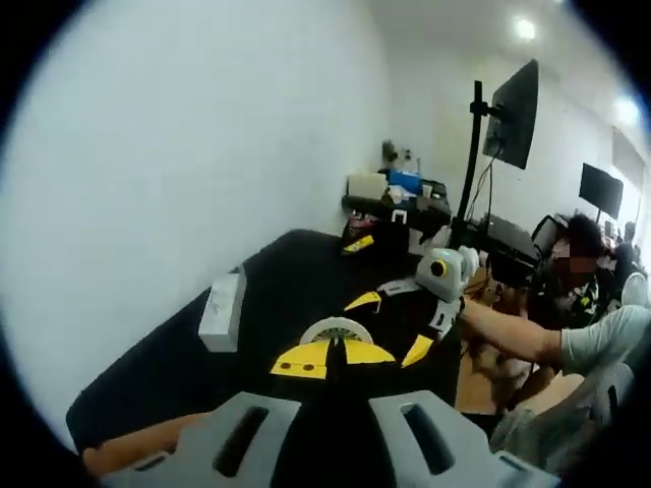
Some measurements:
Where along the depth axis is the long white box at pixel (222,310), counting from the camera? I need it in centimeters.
40.4
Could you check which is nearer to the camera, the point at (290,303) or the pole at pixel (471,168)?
point at (290,303)
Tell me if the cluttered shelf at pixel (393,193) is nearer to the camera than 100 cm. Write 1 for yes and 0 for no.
0
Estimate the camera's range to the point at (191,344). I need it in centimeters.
38.2
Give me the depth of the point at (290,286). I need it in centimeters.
58.7
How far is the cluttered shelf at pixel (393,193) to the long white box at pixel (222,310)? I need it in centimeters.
123.2
